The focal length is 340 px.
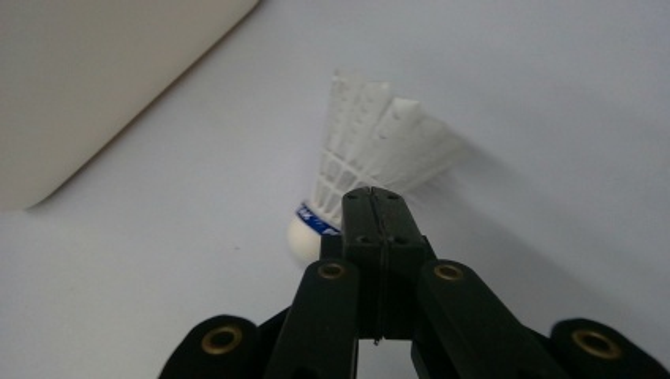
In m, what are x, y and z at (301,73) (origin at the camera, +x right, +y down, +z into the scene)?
(-0.020, -0.071, 0.210)

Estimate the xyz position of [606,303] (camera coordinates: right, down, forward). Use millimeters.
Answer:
(101, 43, 127)

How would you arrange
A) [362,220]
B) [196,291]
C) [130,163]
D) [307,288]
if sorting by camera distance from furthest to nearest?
[130,163] → [196,291] → [362,220] → [307,288]

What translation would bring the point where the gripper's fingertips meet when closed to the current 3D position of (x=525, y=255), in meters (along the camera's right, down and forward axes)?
(0.070, 0.020, 0.028)

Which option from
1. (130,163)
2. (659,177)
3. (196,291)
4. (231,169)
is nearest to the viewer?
(659,177)

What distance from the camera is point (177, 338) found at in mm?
167

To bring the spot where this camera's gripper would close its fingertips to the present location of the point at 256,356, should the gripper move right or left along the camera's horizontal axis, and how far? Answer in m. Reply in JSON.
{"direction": "left", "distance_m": 0.021}

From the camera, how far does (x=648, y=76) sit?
0.154 metres

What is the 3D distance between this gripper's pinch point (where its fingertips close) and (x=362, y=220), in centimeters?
2.7

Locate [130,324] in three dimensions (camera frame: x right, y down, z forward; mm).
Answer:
(-106, 70, 177)

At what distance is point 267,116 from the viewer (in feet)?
0.671

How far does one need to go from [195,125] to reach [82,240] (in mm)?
97

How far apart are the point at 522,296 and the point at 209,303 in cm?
14.1

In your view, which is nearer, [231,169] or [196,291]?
[196,291]

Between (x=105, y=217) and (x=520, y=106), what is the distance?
0.242 meters

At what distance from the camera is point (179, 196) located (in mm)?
200

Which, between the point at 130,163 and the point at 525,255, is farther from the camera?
the point at 130,163

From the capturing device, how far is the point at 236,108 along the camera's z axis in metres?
0.214

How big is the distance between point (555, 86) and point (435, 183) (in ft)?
0.248

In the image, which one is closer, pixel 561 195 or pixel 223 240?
pixel 561 195

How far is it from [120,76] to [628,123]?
0.857ft

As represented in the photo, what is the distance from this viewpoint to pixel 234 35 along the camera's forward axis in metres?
0.239

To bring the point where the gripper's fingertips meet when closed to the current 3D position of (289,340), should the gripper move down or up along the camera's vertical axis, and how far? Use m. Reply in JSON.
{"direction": "down", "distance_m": 0.016}

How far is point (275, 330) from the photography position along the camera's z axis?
6.2 centimetres

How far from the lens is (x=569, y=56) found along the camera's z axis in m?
0.168

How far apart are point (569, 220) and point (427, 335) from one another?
11.1cm

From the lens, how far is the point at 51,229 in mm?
218
